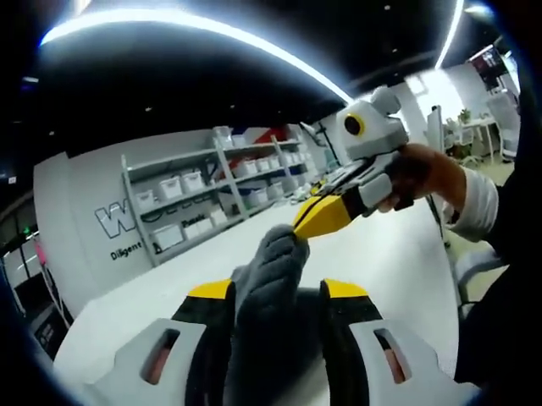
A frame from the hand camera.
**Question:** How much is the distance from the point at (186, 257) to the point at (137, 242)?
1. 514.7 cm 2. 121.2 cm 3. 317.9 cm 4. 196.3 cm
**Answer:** 4

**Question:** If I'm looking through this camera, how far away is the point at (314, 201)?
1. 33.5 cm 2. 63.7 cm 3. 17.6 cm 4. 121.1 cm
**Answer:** 3

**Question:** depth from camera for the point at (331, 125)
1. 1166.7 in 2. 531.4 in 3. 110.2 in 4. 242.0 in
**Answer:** 4

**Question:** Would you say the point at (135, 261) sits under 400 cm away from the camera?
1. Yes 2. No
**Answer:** 1

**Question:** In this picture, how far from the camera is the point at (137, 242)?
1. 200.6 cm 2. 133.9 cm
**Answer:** 1

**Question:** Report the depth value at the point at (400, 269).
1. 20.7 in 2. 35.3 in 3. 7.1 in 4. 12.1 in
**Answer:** 3

